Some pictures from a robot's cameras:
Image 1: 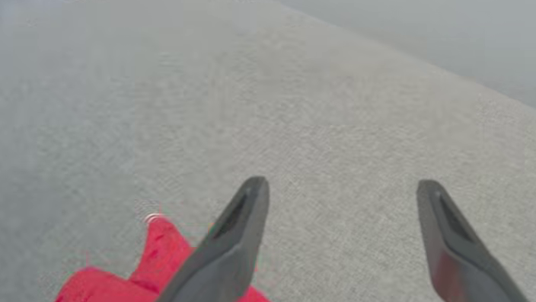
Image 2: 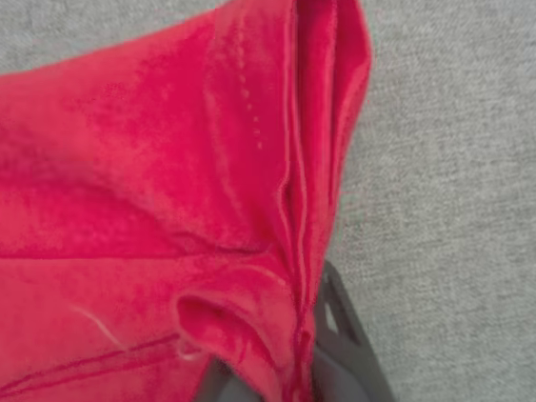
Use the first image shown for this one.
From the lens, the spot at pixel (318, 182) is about 28.7 cm away.
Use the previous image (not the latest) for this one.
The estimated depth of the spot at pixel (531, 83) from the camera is 50.4 cm.
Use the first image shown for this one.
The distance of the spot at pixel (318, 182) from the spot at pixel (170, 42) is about 24.5 cm.
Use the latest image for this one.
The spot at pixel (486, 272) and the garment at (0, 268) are 11.3 cm apart.
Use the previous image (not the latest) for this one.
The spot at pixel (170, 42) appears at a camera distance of 42.7 cm.
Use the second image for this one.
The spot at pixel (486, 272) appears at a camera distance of 10.8 cm.
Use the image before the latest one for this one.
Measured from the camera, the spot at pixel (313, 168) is 29.6 cm away.
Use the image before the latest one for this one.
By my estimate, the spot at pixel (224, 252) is 8.3 cm from the camera.
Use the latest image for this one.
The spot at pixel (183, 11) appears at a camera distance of 12.3 cm.
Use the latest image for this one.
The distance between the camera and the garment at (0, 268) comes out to 10.7 cm.
